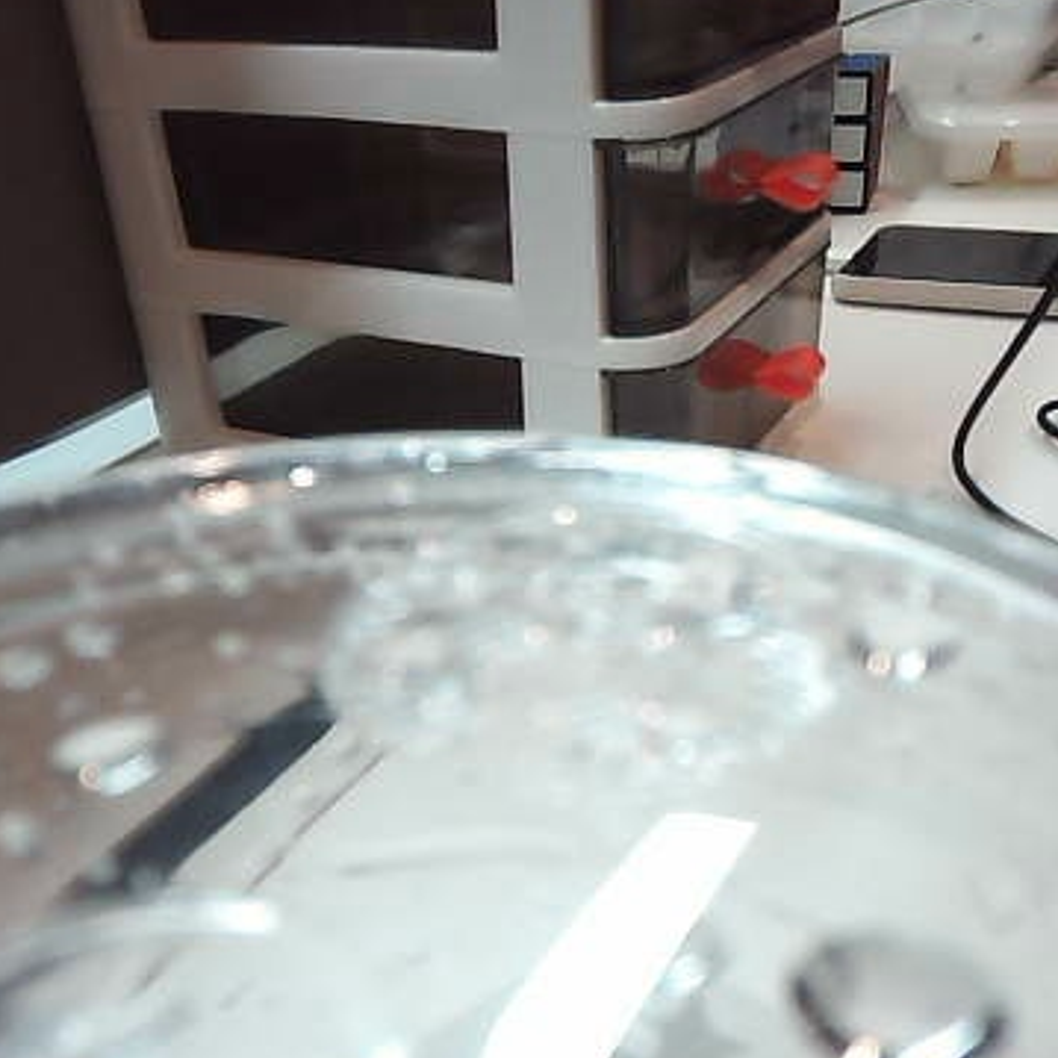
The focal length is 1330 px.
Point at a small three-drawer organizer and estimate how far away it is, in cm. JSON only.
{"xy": [425, 195], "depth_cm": 31.1}
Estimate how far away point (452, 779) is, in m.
0.258
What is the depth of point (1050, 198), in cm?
60.0
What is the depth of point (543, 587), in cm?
31.5
